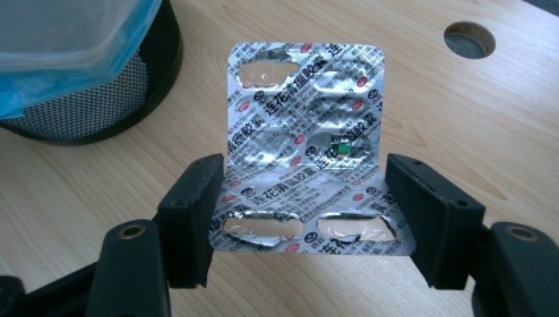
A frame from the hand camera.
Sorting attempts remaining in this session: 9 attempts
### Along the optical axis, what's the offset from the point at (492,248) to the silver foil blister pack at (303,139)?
1.3 inches

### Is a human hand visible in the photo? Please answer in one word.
No

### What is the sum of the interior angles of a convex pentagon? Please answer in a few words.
540 degrees

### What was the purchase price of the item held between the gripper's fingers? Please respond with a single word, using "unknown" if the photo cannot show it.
Unknown

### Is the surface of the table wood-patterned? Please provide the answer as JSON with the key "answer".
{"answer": "yes"}

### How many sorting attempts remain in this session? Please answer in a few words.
9 attempts

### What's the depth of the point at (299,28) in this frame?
11.7 inches

